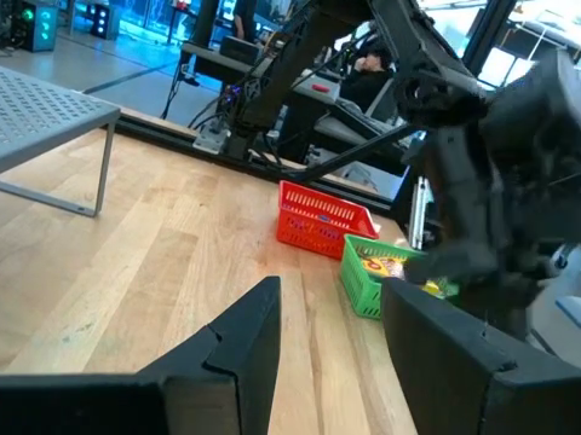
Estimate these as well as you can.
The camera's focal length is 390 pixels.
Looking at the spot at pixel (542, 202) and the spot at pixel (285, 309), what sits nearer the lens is the spot at pixel (542, 202).
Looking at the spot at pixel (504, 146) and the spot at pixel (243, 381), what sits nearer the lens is the spot at pixel (243, 381).
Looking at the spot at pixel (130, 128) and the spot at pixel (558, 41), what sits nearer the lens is the spot at pixel (130, 128).
